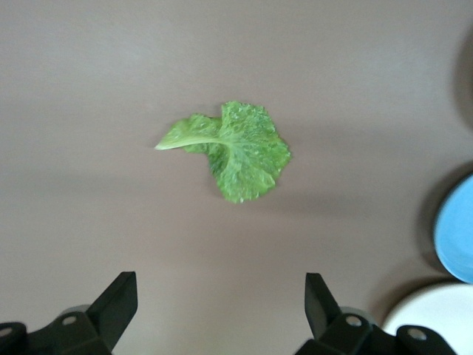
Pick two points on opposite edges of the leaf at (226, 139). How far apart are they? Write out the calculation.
True span ≈ 14.1 cm
Edges: (192, 115), (278, 177)
Span in pixels = √((278 − 192)² + (177 − 115)²) = 106 px
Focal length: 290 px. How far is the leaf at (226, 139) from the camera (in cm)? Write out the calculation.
Distance from the camera = focal length × true span / span in pixels = 290 × 14.1 / 106 = 38.6 cm
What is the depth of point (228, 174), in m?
0.38
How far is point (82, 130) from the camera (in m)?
0.38
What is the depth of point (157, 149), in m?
0.39
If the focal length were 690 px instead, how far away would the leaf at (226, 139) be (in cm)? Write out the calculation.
Distance from the camera = focal length × true span / span in pixels = 690 × 14.1 / 106 = 91.8 cm
